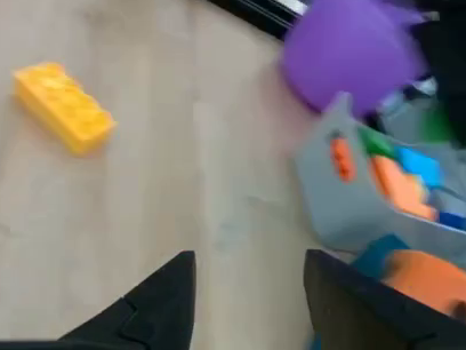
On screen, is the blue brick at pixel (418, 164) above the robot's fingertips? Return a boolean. true
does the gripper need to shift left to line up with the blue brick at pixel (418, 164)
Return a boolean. false
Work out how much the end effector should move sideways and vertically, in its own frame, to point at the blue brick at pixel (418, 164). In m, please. right 0.205 m and down 0.044 m
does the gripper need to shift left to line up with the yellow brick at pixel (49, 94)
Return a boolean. true
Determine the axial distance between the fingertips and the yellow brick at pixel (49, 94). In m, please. 0.154 m
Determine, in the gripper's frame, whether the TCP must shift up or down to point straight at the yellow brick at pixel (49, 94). up
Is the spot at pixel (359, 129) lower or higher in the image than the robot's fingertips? higher
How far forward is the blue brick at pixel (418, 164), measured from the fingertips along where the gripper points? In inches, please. 11.1 in
